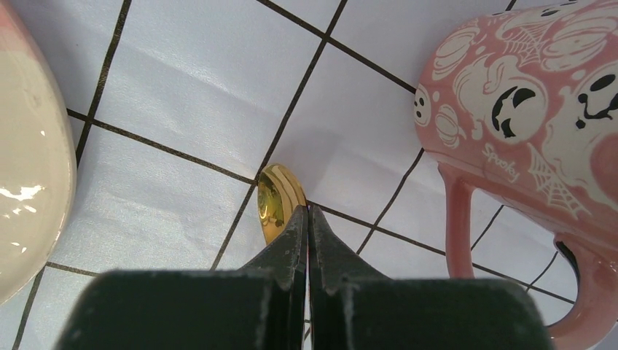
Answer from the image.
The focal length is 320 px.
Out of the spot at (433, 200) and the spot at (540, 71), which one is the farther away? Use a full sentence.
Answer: Of the pair the spot at (433, 200) and the spot at (540, 71), the one farther out is the spot at (433, 200).
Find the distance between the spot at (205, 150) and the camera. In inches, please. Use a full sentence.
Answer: The distance between the camera and the spot at (205, 150) comes out to 6.3 inches.
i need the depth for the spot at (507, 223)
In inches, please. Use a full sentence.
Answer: Relative to the camera, the spot at (507, 223) sits at a depth of 8.9 inches.
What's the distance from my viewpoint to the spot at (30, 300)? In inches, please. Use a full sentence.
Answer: In this image, the depth of the spot at (30, 300) is roughly 6.6 inches.
